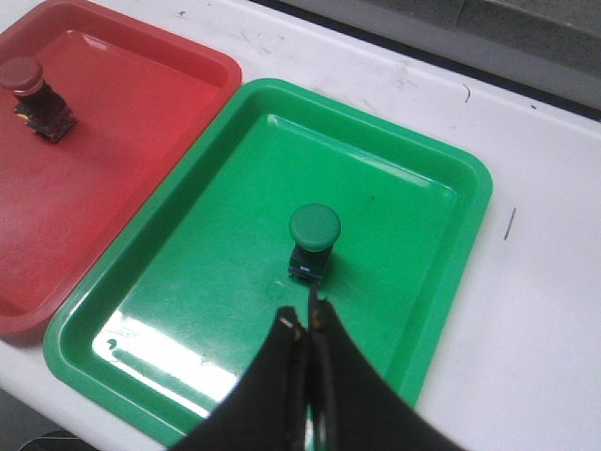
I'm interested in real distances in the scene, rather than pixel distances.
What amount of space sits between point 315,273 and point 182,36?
342 mm

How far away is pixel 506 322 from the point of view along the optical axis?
1.245ft

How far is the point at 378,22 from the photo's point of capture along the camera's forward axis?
0.530 meters

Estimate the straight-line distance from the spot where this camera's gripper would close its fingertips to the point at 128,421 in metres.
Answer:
0.247

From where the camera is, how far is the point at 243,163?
45.0cm

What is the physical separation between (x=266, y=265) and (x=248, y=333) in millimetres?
60

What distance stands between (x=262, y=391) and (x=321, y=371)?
0.012m

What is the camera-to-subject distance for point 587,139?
1.589 feet

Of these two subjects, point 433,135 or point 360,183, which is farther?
point 433,135

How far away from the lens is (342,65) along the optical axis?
530 mm

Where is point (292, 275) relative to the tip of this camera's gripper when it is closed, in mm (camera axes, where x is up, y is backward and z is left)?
(-20, -275, 7)

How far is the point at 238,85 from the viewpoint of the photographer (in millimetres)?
463

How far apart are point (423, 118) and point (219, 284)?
0.905 feet

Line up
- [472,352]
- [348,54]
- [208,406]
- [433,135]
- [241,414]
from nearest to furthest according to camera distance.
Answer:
1. [241,414]
2. [208,406]
3. [472,352]
4. [433,135]
5. [348,54]

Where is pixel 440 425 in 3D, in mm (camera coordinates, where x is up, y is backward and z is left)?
(-153, -339, -104)

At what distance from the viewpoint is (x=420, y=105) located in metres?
0.503

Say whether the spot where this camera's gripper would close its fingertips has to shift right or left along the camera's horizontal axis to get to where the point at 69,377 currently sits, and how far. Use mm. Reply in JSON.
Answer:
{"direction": "left", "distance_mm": 158}

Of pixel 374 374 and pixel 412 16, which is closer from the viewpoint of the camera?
pixel 374 374

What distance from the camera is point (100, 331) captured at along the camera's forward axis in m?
0.360

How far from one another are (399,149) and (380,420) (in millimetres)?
398

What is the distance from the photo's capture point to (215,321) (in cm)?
37.0

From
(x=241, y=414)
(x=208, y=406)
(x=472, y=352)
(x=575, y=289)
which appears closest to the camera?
(x=241, y=414)

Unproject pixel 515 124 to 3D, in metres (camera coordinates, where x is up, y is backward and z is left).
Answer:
(0.095, -0.492, -0.230)

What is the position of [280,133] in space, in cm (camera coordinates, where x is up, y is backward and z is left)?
(8.2, -47.2, 1.8)

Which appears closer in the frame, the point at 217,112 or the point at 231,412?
the point at 231,412

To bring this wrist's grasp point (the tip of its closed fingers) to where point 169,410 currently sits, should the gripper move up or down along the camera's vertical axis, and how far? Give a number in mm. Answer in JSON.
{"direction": "down", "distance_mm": 106}

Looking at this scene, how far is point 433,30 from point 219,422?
519 millimetres
